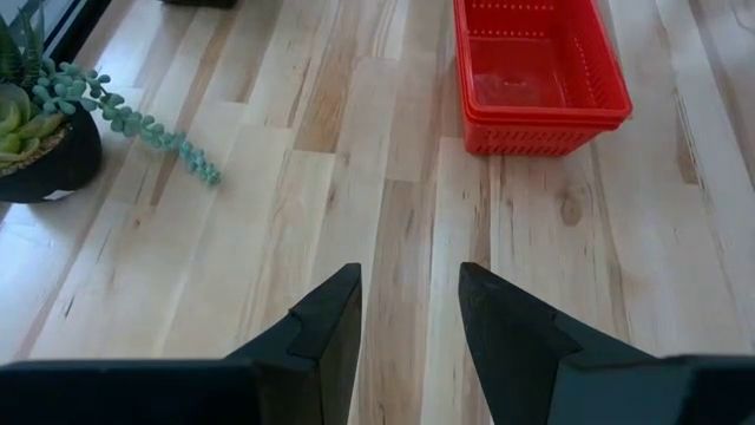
> In your own frame, how far and which ways do you need to move to touch the small potted green plant at <53, 93>? Give it in m. Answer in JSON. Positive means left and down and forward.
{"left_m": 0.245, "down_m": -0.045, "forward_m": 0.186}
